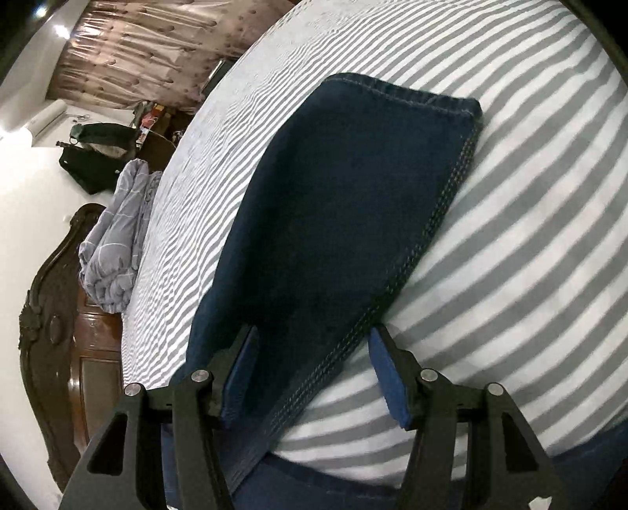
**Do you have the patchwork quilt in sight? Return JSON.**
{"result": false}

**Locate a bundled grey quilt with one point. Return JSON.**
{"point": [118, 235]}

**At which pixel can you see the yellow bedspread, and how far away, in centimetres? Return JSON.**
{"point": null, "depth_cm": null}

